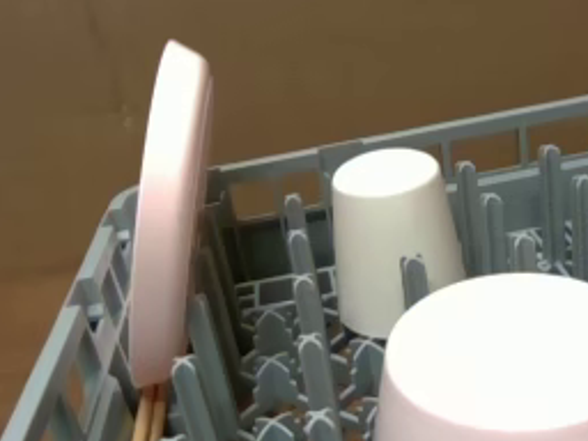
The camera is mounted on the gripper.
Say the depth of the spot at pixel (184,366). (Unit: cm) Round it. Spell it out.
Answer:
Thirty-one centimetres
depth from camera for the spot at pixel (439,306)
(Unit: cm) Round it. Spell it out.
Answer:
Thirty centimetres
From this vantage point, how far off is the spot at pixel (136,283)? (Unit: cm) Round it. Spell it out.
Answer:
Thirty-three centimetres
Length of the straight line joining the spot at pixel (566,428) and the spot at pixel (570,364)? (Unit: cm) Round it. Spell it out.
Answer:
Three centimetres
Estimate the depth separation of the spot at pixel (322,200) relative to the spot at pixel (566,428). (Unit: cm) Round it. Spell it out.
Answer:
Twenty-seven centimetres
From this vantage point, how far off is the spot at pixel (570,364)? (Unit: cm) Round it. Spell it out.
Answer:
Twenty-five centimetres
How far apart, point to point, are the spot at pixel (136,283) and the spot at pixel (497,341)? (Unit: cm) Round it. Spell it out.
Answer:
Sixteen centimetres
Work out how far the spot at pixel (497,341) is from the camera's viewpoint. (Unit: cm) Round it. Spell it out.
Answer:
Twenty-seven centimetres
